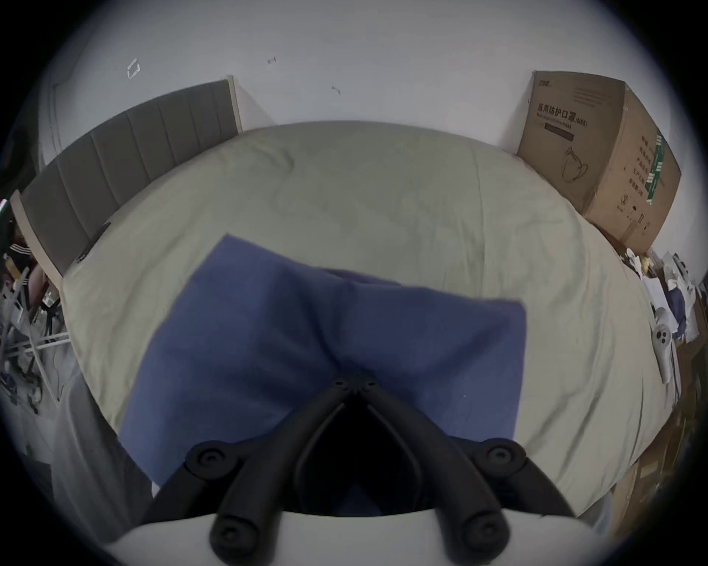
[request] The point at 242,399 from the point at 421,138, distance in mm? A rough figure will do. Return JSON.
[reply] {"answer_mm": 742}
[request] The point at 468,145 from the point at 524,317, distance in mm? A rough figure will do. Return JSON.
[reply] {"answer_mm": 737}
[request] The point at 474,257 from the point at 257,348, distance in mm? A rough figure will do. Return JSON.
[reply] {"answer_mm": 203}
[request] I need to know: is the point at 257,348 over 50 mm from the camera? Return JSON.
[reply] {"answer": true}
